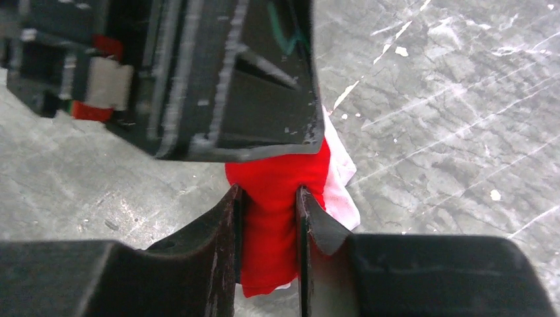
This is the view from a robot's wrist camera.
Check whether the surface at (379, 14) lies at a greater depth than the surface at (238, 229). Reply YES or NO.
YES.
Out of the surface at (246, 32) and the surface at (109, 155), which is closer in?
surface at (246, 32)
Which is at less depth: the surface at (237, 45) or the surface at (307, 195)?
surface at (237, 45)
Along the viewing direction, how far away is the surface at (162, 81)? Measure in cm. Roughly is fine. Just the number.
5
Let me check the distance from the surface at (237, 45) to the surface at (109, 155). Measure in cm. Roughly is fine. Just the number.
14
